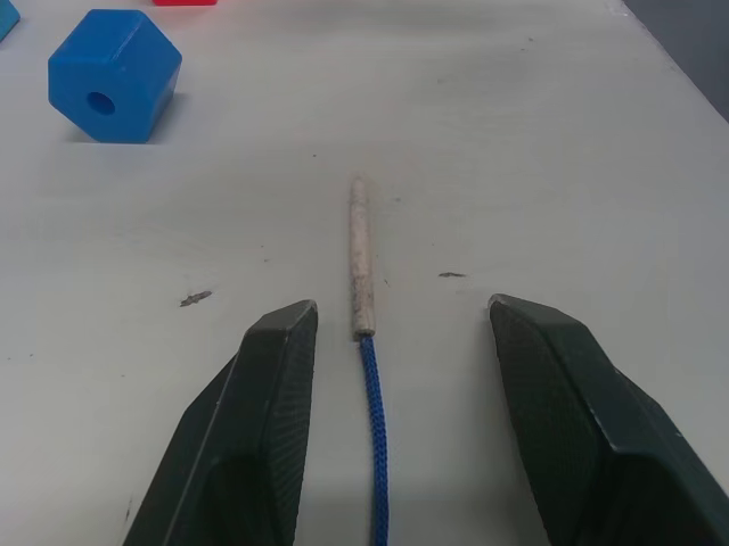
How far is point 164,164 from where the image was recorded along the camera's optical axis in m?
0.137

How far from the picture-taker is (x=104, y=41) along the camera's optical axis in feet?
0.415

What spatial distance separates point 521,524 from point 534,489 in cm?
1.1

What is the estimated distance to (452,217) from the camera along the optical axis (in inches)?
4.84

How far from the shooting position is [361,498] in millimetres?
82

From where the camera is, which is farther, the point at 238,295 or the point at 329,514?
the point at 238,295

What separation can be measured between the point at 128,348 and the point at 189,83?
0.358 feet

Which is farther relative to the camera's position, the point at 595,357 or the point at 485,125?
the point at 485,125

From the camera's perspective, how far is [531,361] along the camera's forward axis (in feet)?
0.242

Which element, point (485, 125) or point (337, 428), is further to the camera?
point (485, 125)

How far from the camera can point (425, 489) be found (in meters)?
0.083

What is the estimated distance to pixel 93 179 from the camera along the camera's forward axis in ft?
0.437

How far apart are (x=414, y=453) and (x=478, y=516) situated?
16 millimetres

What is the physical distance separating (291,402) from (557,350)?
4.1 cm

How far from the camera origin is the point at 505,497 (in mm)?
82

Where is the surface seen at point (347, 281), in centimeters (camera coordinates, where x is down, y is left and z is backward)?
(0.2, 0.4, -11.0)

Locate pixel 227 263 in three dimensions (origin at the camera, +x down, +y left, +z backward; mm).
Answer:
(-2, 35, -114)
